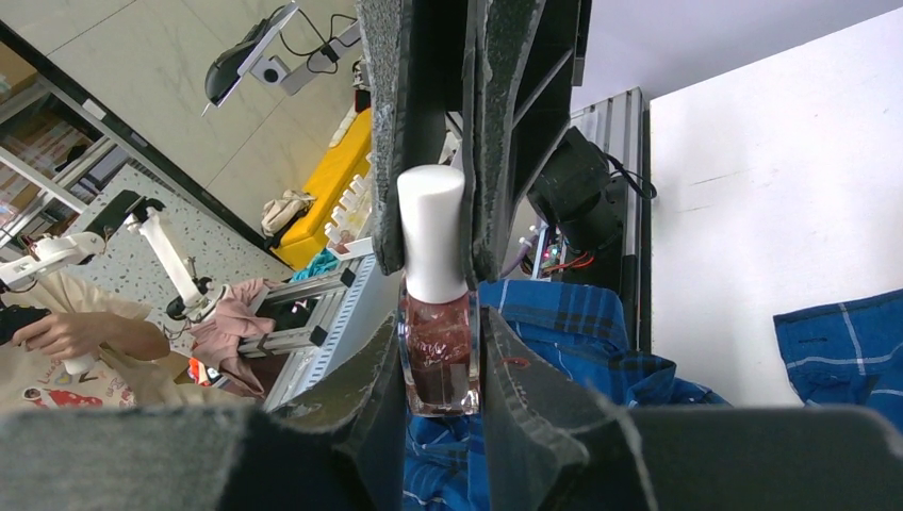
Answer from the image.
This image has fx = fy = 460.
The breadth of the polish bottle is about 2 centimeters.
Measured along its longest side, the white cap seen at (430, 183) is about 3 centimeters.
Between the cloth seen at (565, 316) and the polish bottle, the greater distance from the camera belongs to the cloth.
